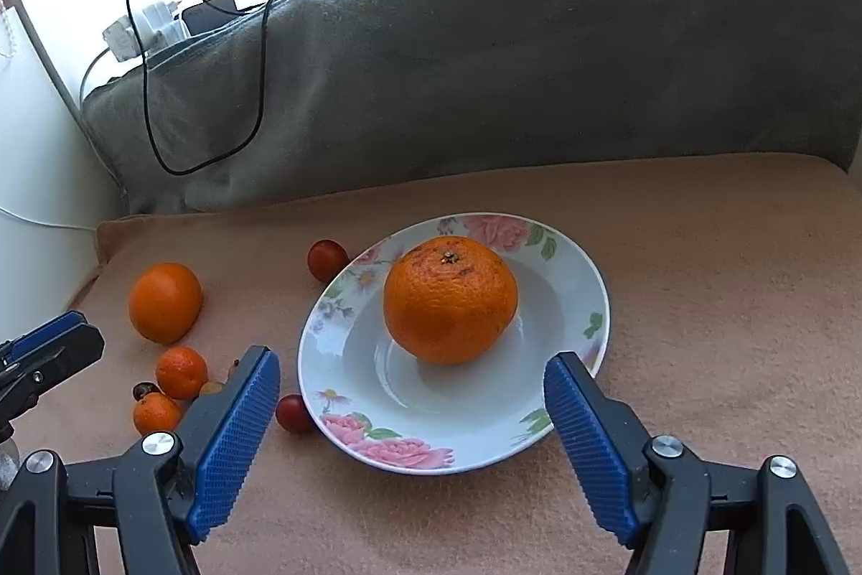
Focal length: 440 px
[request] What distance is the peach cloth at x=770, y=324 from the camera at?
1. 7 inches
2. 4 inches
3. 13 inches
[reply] 1. 7 inches
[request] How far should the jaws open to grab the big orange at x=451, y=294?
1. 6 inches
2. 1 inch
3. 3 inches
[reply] 3. 3 inches
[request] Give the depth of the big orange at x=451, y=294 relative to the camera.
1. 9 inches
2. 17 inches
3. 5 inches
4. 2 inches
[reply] 1. 9 inches
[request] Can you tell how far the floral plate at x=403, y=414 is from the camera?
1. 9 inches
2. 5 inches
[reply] 1. 9 inches
